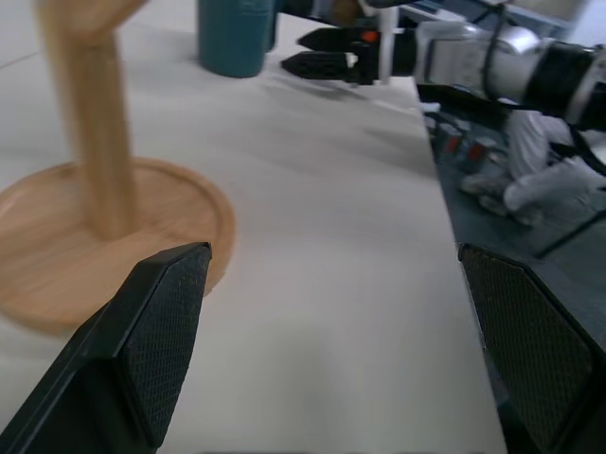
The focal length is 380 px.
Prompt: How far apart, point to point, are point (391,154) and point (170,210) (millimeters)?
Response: Approx. 220 mm

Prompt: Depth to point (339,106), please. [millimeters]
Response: Approx. 418 mm

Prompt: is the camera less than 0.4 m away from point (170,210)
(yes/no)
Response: Yes

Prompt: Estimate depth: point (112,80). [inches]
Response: Approx. 5.4 in

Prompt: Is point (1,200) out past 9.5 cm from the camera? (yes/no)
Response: Yes

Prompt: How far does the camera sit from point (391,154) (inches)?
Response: Approx. 14.2 in

